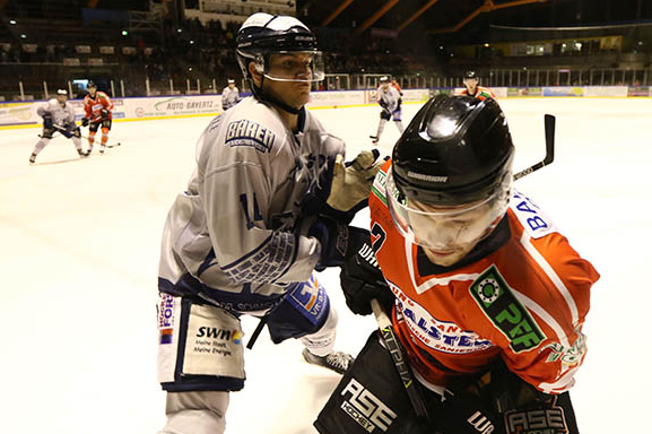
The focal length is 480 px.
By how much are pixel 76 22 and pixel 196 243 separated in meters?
21.9

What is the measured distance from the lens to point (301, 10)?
26120 mm

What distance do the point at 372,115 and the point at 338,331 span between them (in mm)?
12803

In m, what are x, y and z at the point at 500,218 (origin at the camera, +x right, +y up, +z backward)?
(0.35, 0.00, -0.99)

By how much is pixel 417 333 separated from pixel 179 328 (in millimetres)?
683

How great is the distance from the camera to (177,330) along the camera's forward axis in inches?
55.2

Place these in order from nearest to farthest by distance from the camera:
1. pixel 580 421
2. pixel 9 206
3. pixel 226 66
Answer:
1. pixel 580 421
2. pixel 9 206
3. pixel 226 66

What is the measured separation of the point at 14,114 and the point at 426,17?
26.1 m

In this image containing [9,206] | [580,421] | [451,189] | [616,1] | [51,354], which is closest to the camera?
[451,189]

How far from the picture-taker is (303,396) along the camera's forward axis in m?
2.09

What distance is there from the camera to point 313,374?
224cm

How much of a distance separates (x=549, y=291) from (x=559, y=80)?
25.2 metres

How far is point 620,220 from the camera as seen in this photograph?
419 centimetres

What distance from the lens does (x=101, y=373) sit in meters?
2.24

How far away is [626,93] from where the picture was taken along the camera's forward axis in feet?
68.5

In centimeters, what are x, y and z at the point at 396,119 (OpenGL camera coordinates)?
(147, 205, -1016)

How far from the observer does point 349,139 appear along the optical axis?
963 centimetres

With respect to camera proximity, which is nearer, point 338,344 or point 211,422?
point 211,422

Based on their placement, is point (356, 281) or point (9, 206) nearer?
point (356, 281)

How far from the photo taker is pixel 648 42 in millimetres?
27369

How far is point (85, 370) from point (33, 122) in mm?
13119

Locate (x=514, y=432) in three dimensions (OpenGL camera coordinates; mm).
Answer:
(430, -491, -1103)
